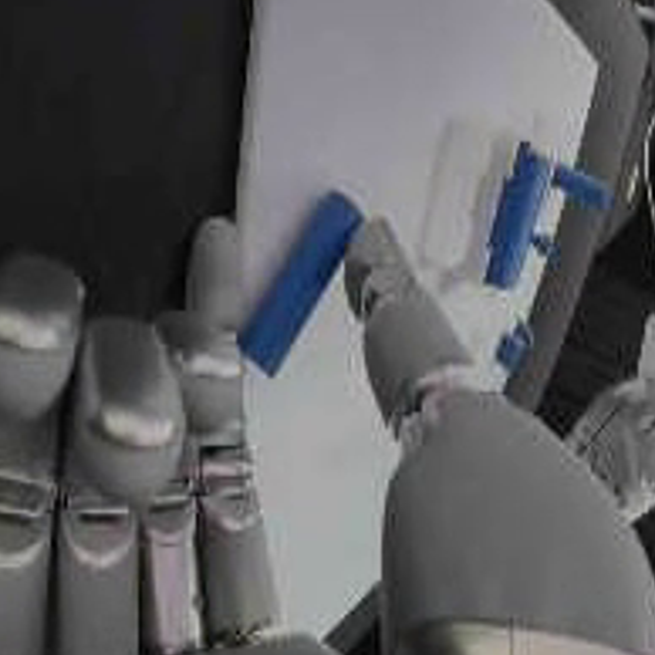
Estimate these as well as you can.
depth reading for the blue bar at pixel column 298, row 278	142 mm
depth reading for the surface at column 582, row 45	304 mm
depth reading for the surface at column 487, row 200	244 mm
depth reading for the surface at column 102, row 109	91 mm
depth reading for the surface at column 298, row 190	139 mm
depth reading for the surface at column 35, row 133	82 mm
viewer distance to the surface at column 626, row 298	2182 mm
